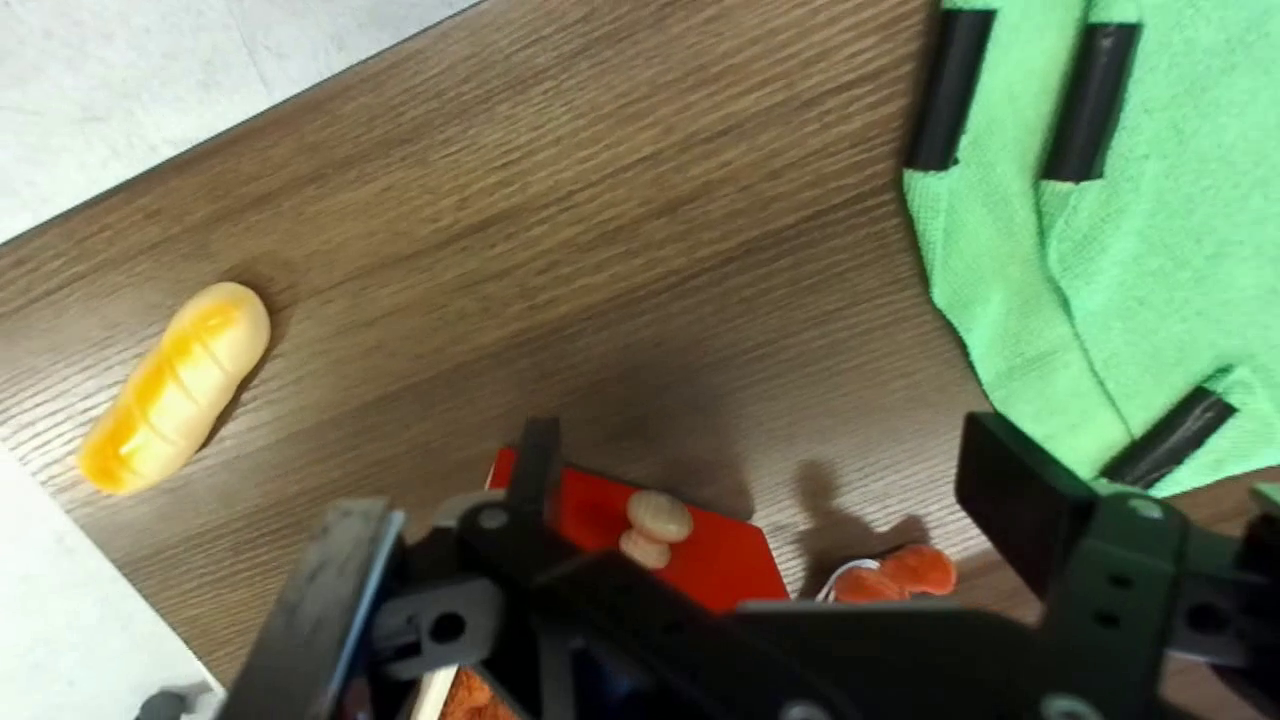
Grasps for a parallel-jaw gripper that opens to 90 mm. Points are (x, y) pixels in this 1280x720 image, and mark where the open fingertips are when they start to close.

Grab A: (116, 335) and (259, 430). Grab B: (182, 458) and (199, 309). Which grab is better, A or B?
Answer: A

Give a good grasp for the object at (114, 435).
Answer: [[125, 333], [255, 421]]

